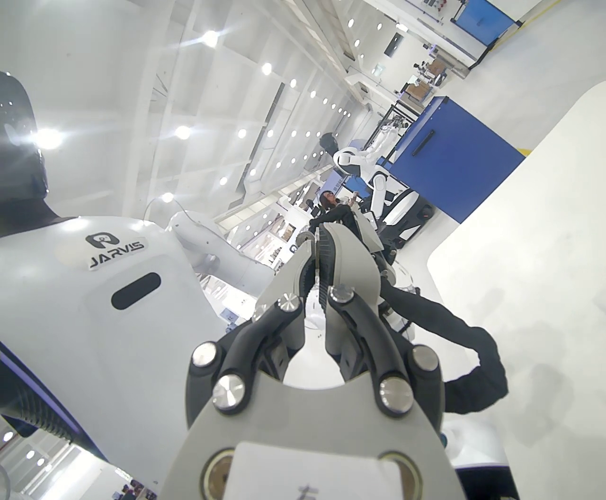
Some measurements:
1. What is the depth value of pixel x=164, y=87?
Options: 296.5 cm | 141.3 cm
296.5 cm
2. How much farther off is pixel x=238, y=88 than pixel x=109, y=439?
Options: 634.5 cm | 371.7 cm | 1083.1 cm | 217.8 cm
371.7 cm
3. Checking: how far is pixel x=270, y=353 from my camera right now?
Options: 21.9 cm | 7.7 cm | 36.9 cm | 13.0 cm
7.7 cm
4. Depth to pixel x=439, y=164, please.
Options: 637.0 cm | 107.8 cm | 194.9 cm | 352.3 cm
107.8 cm
